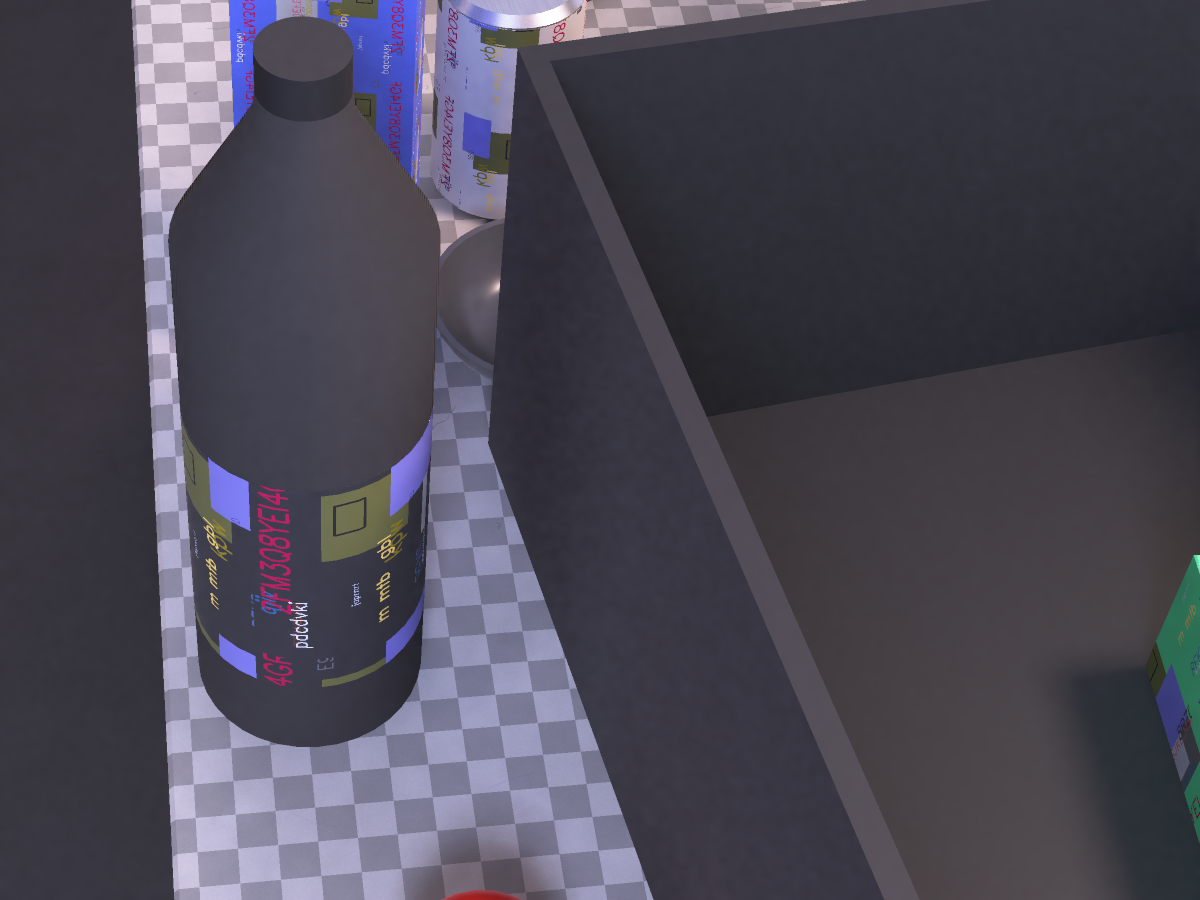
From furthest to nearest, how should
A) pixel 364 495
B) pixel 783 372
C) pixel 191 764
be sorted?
1. pixel 783 372
2. pixel 191 764
3. pixel 364 495

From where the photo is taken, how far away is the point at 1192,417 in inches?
42.52

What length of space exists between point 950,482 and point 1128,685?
0.397 feet

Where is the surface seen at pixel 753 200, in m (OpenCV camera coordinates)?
(0.061, -0.099, 0.959)

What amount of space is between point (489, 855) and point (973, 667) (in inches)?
8.51

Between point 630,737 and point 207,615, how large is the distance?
164 millimetres

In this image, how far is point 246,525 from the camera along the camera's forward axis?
2.734ft

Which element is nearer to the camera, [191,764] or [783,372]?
[191,764]

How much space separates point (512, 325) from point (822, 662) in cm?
18.5

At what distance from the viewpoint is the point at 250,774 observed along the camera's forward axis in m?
0.921

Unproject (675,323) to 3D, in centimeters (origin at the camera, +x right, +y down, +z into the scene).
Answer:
(3.1, -5.3, 100.1)

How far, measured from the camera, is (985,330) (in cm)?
106.9

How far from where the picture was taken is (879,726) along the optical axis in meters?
0.956

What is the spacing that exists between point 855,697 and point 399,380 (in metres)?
0.269

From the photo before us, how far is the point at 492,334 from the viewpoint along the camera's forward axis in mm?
1076

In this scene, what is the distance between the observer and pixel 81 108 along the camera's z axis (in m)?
2.299

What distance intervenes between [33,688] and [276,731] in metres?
0.997

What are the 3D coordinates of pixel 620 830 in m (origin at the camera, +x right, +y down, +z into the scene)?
(0.008, 0.145, 0.918)

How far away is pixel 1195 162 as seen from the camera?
1.025m

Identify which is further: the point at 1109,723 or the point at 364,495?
the point at 1109,723

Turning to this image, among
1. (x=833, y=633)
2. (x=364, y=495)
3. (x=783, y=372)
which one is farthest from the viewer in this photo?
(x=783, y=372)

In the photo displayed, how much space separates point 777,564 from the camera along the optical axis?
1005mm
